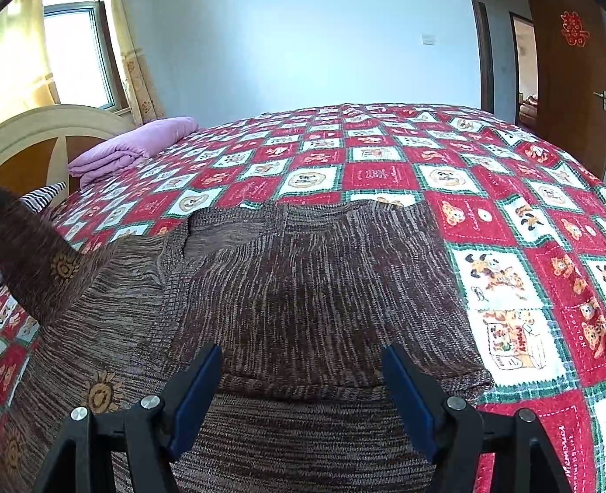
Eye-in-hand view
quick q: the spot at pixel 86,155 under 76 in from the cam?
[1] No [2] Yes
2
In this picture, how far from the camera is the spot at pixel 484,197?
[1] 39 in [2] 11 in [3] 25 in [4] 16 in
2
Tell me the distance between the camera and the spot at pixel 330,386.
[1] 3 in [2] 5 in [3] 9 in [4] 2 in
2
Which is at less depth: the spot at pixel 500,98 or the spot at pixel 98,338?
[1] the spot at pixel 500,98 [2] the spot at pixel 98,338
2
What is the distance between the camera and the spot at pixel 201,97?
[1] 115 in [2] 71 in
2
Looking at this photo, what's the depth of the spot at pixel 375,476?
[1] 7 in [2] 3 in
2
